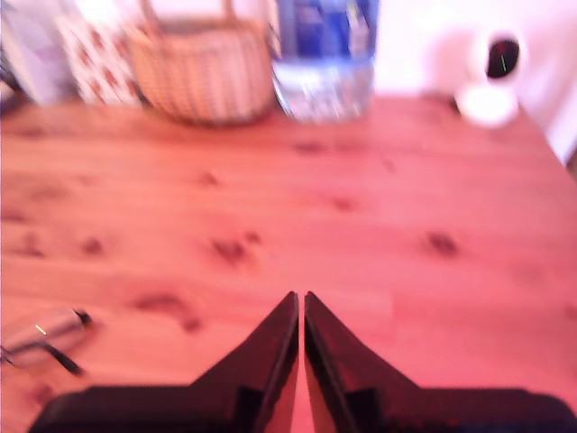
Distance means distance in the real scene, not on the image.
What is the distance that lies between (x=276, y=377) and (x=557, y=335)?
0.949ft

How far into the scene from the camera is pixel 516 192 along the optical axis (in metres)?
0.442

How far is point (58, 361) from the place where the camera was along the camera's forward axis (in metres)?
0.287

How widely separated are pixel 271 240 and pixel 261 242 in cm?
1.0

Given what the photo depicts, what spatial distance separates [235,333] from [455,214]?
9.88 inches

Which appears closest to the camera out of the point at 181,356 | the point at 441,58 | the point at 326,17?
the point at 181,356

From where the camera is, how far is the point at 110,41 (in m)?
0.618

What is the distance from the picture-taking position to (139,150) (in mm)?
548

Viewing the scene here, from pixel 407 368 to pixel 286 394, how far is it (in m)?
0.199

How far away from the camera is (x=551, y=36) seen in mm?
596

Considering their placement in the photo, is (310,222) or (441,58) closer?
(310,222)

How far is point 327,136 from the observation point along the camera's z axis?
566 millimetres

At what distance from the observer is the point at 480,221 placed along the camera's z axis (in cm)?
40.3

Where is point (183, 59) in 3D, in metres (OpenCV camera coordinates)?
(-0.145, -0.207, 0.536)

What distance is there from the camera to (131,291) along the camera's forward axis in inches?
13.33

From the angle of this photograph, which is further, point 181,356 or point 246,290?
point 246,290

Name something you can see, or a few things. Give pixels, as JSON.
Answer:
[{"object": "glasses", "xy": [41, 338]}]

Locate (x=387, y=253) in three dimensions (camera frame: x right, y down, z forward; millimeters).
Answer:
(83, 32, 368)
